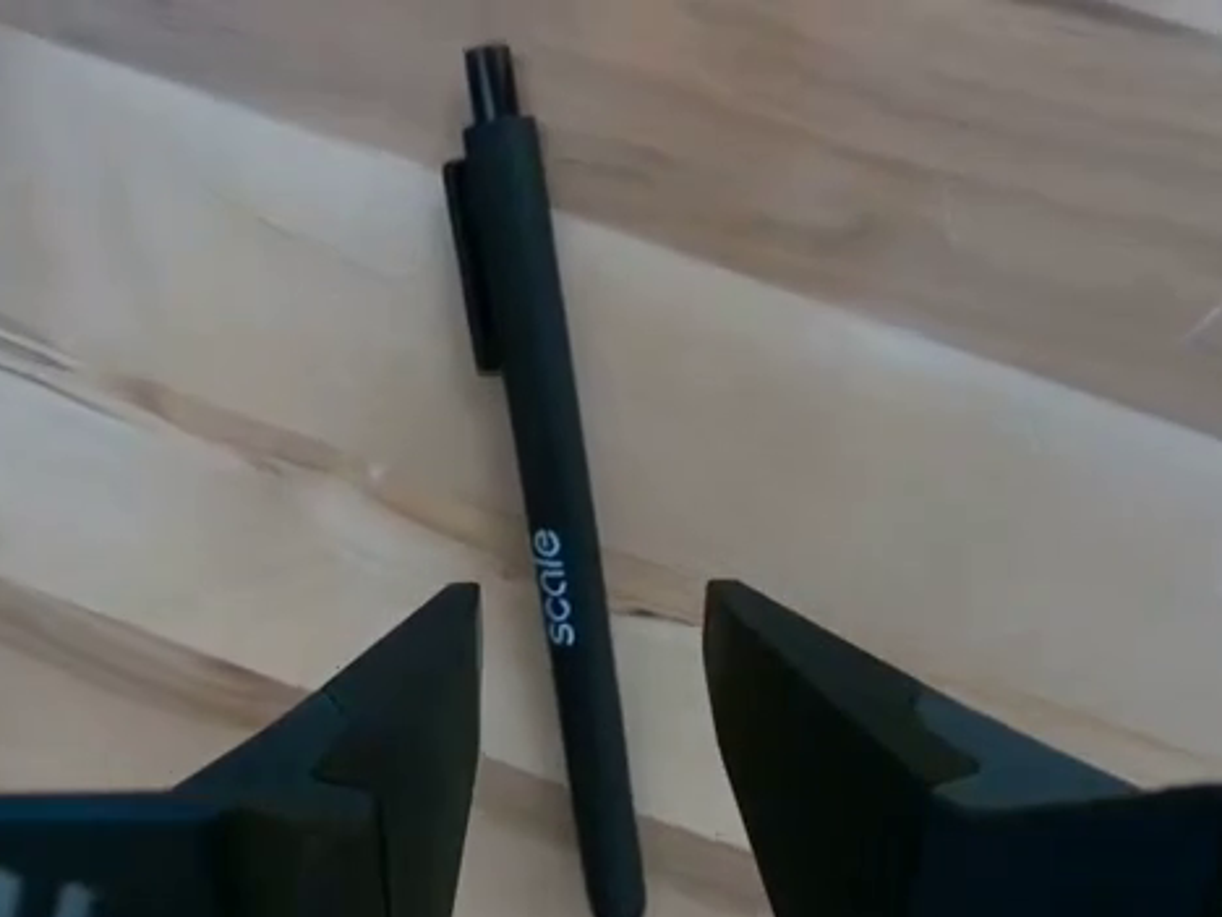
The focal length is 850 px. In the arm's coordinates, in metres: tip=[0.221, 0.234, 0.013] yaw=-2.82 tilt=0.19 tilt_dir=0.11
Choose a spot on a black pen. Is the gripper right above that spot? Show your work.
Black pen: pixel (497, 181)
Spot straight below the gripper: (620, 538)
Error right in the picture ≈ -0.018 m
Error up in the picture ≈ 0.052 m
Picture right, in the arm's axes = (cos(yaw), sin(yaw)) = (cos(-2.82), sin(-2.82)) = (-0.949, -0.316)
Picture up, in the arm's axes = (-sin(yaw), cos(yaw)) = (0.316, -0.949)
Move = error right × picture right + error up × picture up = -0.018 × (-0.949, -0.316) + 0.052 × (0.316, -0.949) = (0.034, -0.044) m
Target = tip + move = (0.221, 0.234) + (0.034, -0.044) = (0.255, 0.190) m
Distance to move = √(0.034² + (-0.044)²) = 0.056 m
Lined up (within 0.02 m)? 0.056 ≥ 0.02, so no
